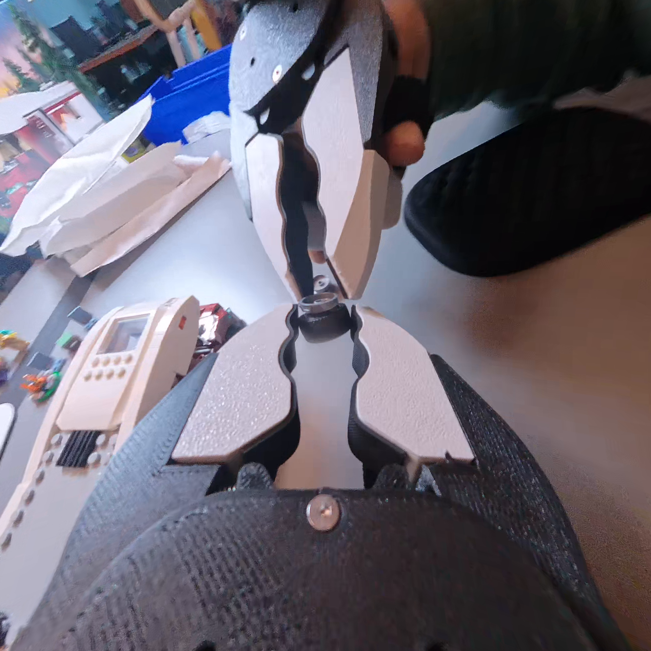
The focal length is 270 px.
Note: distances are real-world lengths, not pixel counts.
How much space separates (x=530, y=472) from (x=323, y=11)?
0.165 meters

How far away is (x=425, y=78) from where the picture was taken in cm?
15.5

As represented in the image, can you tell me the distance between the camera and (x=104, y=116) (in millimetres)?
456

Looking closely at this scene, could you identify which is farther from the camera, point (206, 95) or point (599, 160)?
point (206, 95)

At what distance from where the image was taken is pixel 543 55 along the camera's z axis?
0.184 meters

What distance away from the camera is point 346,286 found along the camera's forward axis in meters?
0.115

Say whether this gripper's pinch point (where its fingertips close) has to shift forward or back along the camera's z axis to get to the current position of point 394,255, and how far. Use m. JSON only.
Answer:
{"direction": "forward", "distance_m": 0.089}

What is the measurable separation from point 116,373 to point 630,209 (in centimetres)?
32.4

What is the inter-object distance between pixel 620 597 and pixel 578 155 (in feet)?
0.853

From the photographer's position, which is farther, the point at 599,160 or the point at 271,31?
the point at 599,160

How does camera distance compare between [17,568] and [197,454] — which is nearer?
[197,454]

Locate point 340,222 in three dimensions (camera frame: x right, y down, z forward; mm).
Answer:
(6, -41, 108)

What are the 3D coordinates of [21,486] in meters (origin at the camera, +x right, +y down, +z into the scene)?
(-0.146, 0.077, 0.131)

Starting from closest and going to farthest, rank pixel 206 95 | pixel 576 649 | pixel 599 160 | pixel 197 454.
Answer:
pixel 576 649 → pixel 197 454 → pixel 599 160 → pixel 206 95

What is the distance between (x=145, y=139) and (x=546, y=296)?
73.1 cm

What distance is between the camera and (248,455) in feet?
0.211

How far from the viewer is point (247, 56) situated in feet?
0.443

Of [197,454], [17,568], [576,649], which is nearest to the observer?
[576,649]

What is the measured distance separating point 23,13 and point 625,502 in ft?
2.519

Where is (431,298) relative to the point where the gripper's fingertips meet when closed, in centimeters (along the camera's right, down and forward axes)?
(7.9, -1.1, 5.7)

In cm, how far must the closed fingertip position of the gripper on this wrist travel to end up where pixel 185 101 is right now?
58.8

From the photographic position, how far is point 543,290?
179 millimetres

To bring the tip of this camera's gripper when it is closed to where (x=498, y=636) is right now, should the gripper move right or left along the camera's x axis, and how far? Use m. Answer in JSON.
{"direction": "right", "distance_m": 0.024}

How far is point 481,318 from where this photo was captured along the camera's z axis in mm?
182

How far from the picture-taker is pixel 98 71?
2.452m

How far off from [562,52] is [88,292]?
1.716ft

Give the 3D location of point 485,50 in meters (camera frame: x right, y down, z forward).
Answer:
(0.098, -0.169, 0.167)
